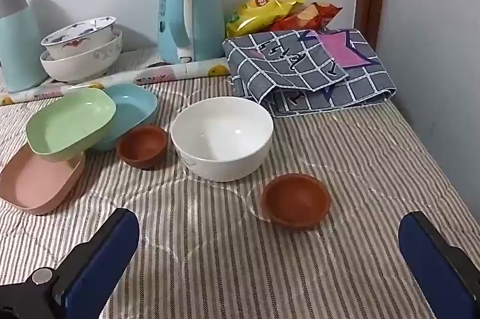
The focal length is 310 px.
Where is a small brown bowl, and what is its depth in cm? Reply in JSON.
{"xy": [294, 201], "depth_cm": 33.0}
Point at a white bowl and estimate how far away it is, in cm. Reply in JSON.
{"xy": [220, 136], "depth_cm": 40.0}
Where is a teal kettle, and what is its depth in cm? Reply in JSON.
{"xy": [16, 33], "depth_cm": 47.8}
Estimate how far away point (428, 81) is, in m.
0.561
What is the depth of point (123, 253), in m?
0.088
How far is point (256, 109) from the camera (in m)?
0.392
